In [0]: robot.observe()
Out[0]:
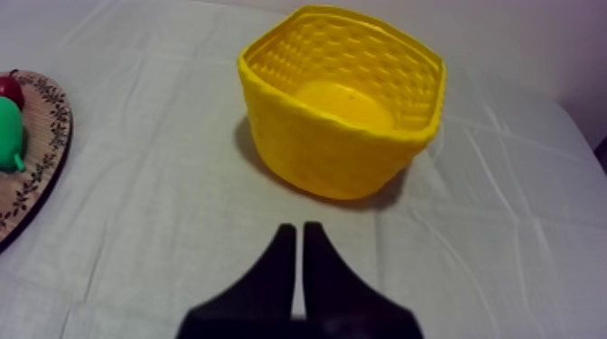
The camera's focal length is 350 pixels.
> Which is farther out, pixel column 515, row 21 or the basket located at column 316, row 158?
Pixel column 515, row 21.
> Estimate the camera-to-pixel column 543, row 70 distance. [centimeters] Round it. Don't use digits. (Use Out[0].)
Sixty-five centimetres.
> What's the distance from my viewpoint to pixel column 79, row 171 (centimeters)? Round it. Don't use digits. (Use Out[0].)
Twenty-nine centimetres.
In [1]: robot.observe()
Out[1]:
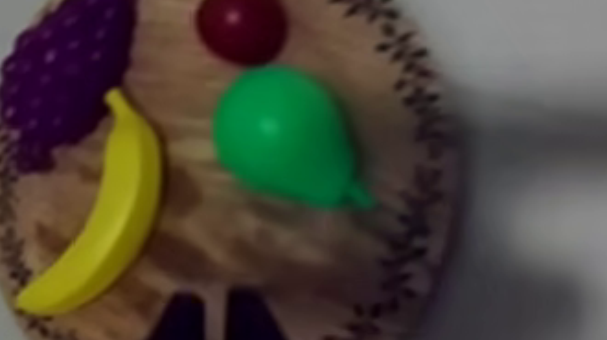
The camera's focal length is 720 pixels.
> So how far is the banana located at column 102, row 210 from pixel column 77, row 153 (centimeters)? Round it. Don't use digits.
Six centimetres.
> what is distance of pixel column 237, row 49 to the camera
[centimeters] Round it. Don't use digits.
Thirty-seven centimetres.
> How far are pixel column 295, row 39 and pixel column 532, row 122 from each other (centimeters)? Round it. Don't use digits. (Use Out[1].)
Fourteen centimetres.
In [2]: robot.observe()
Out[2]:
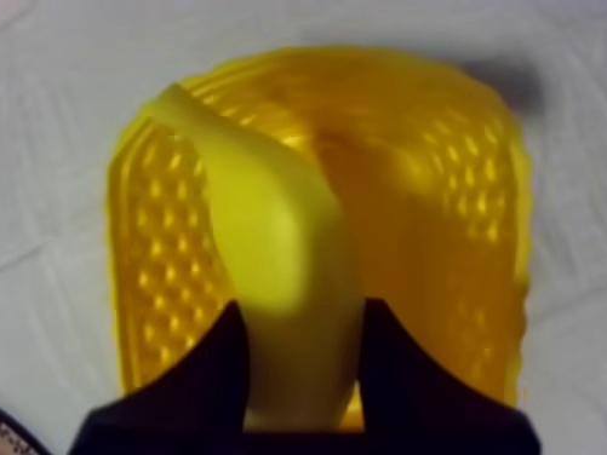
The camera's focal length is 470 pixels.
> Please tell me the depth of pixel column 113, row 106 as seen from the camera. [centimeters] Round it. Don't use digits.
Thirty-one centimetres.
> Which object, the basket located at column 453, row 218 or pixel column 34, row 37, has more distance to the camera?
Pixel column 34, row 37.
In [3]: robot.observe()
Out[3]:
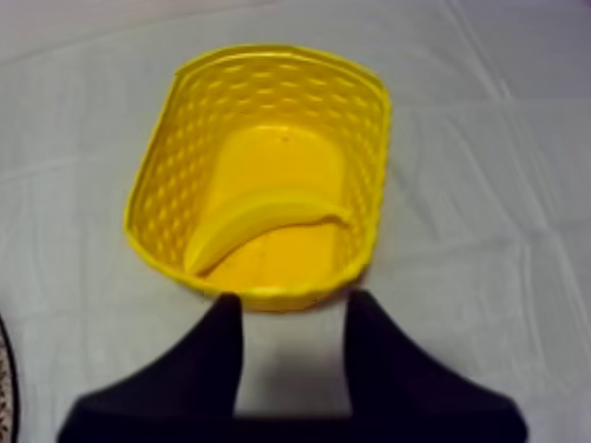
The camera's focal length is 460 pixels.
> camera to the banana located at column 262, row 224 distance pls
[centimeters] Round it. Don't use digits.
Forty-one centimetres.
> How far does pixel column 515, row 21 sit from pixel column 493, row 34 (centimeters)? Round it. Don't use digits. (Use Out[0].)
Six centimetres.
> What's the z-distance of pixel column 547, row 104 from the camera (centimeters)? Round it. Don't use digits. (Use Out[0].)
Sixty-four centimetres.
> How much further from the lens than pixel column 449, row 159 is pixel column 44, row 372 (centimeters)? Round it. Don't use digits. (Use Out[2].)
Nine centimetres.
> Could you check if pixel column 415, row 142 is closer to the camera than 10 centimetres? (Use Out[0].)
No.
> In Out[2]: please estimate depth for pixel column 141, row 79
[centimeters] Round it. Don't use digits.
Thirty centimetres.
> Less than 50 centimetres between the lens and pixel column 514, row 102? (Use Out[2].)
Yes.
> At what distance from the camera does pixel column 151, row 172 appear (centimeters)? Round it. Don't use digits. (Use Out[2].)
Twenty-two centimetres.
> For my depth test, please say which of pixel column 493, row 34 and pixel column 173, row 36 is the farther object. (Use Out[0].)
Pixel column 493, row 34.
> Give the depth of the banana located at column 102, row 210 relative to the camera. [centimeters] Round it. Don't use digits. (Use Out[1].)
Thirty-nine centimetres.
